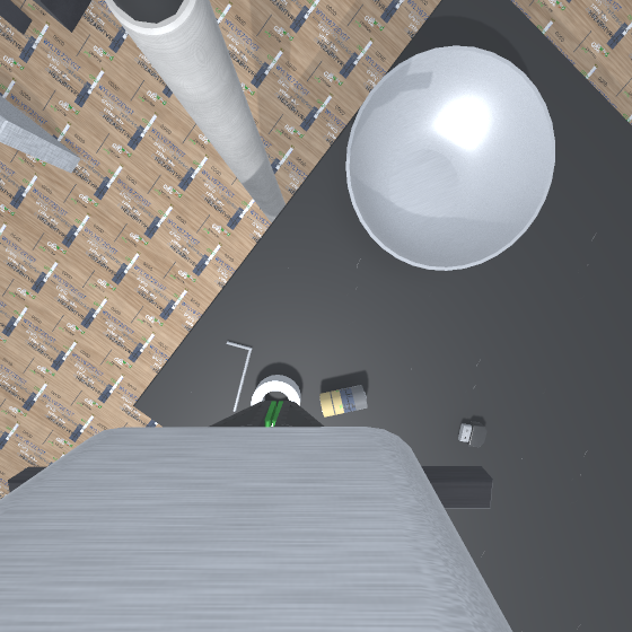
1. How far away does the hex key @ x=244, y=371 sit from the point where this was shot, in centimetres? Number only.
31.0
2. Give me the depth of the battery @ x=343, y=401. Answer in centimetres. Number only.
29.3
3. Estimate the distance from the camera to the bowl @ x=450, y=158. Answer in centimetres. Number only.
27.9
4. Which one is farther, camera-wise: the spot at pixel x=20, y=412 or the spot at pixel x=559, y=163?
spot at pixel x=20, y=412
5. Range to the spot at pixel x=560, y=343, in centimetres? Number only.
31.2
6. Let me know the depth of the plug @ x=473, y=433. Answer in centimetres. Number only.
31.6
